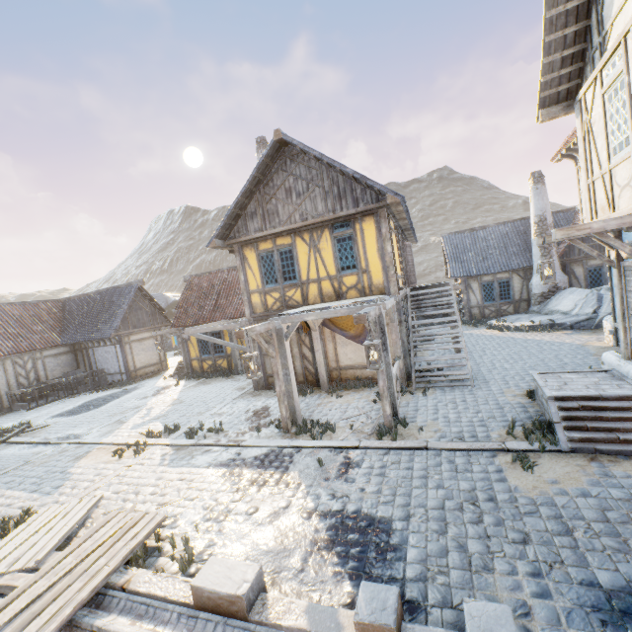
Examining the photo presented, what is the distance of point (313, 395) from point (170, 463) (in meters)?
4.91

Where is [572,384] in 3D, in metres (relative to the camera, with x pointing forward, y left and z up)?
(6.68, -5.41, -1.45)

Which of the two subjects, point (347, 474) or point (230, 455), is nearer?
point (347, 474)

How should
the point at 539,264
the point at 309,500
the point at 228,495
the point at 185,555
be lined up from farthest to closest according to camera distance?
1. the point at 539,264
2. the point at 228,495
3. the point at 309,500
4. the point at 185,555

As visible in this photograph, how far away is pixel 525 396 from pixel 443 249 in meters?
15.0

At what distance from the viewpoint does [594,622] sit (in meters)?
3.02

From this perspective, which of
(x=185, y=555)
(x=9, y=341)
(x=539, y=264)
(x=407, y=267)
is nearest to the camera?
(x=185, y=555)

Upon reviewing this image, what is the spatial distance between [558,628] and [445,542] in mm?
1307

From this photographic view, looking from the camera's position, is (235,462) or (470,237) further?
(470,237)

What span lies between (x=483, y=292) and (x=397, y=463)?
660 inches

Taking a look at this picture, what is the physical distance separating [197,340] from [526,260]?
1952 cm

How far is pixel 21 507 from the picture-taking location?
22.5 feet

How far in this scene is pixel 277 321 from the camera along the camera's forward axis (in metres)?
8.43

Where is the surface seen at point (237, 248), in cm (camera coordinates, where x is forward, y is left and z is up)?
(1238, 307, 265)

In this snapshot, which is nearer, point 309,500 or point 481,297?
point 309,500

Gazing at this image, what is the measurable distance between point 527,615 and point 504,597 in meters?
0.23

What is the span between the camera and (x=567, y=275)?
17625mm

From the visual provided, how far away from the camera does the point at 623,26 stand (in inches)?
223

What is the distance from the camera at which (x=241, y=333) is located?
22.6ft

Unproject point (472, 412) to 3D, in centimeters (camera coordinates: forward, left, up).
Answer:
(781, -387, -238)

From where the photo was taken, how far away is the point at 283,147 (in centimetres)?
1092

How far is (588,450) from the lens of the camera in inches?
217

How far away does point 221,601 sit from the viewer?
3.58 meters
